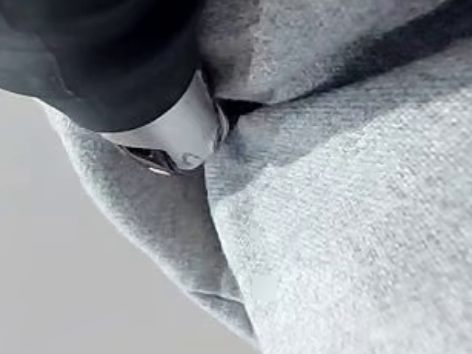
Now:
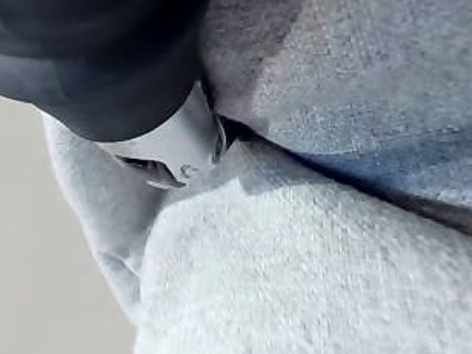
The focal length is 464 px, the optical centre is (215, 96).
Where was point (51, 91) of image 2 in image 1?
on the gripper
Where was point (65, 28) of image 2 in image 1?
on the gripper
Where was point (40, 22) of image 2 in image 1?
on the gripper
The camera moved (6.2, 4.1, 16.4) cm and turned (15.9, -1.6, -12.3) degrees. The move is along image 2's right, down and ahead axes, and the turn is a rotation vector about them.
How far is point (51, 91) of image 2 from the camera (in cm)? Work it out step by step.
Same point in image 1: it moves with the camera, so can't triangulate
Depth by eye ≈ 7.6 cm
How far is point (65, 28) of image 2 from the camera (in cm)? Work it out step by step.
Same point in image 1: it moves with the camera, so can't triangulate
Depth by eye ≈ 6.7 cm
